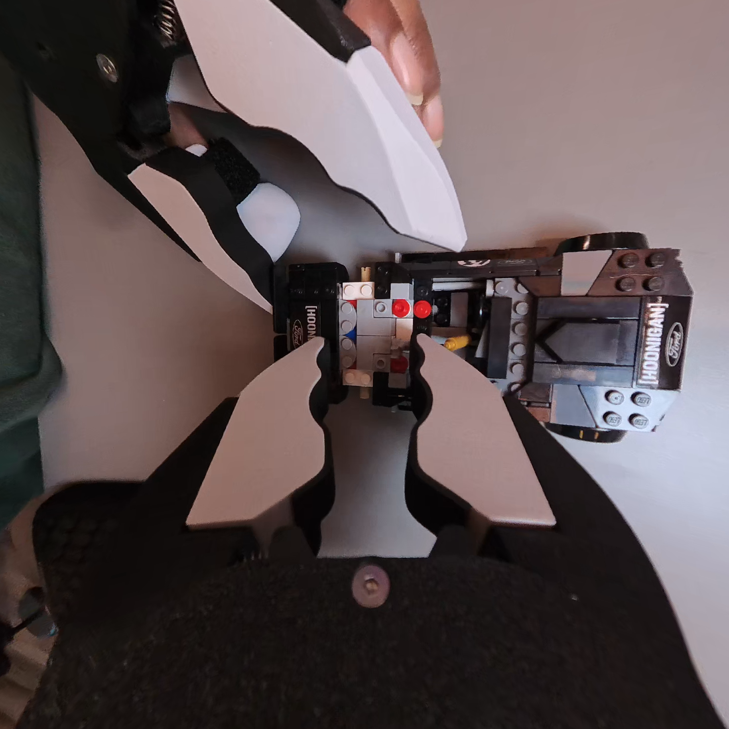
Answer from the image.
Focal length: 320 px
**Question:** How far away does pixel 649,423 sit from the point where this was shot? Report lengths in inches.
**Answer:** It's roughly 4.4 inches from the lens.

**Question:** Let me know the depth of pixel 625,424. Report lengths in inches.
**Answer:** Close to 4.5 inches.

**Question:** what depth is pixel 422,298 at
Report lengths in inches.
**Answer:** I'd say 5.6 inches.

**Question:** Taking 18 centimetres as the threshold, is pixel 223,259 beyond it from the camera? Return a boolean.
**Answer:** False

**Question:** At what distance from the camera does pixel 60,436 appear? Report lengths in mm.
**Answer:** Maybe 255 millimetres.

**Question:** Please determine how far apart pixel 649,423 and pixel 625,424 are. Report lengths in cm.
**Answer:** Best guess: 0.7 centimetres.

